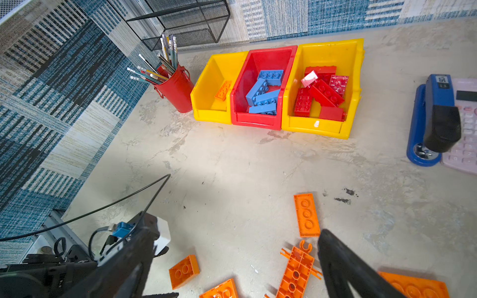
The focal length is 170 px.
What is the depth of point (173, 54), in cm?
43.7
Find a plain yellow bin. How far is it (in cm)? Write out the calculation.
Pixel: (340, 54)
Edge pixels: (316, 133), (329, 42)
Span in the image = √((329 − 316)² + (133 − 42)²) = 92 px
Physical span ≈ 18.2 cm
Distance from the camera = focal length × physical span ÷ span in the image = 170 × 18.2 ÷ 92 = 33.6 cm
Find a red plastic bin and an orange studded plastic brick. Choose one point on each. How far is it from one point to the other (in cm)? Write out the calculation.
Red plastic bin: at (267, 59), depth ≈ 42.1 cm
Orange studded plastic brick: at (308, 225), depth ≈ 27.6 cm
Gap across the image ≈ 32.8 cm
Depth gap = 42.1 − 27.6 = 14.5 cm
Distance = √(gap across the image² + depth gap²) = √(32.8² + 14.5²) = 35.9 cm
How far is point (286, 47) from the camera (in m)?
0.384
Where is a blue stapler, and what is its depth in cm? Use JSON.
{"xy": [434, 133], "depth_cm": 22.8}
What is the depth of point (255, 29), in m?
0.570
